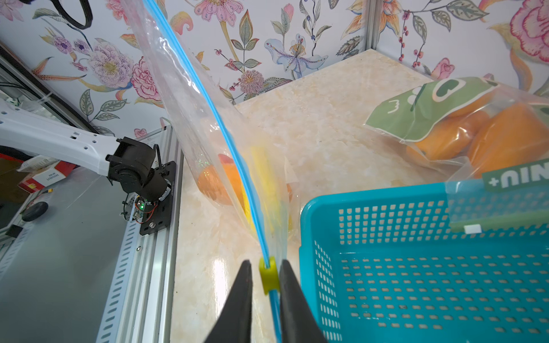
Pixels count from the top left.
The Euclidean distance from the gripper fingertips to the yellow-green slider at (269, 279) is 1.1 cm.
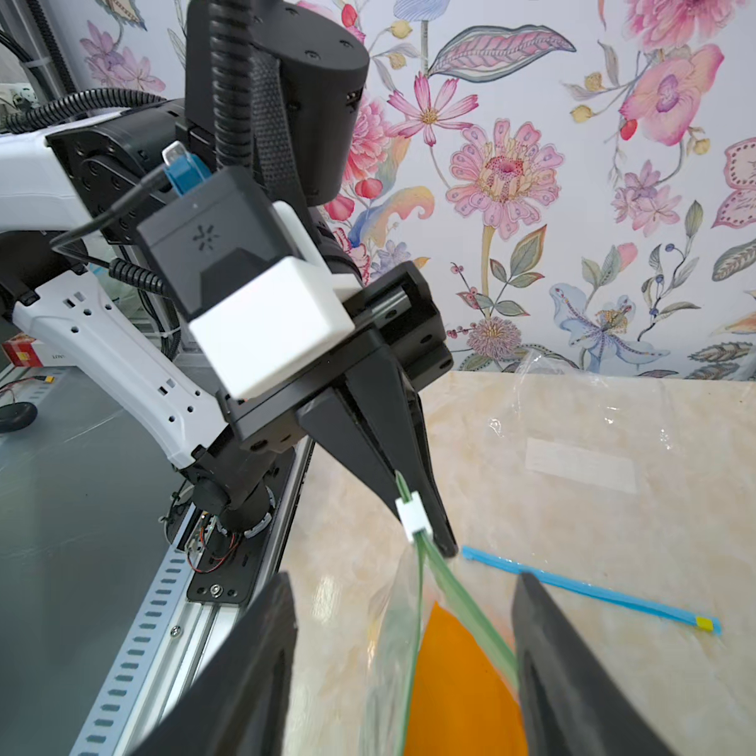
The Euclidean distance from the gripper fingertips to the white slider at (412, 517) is 6.0 cm.
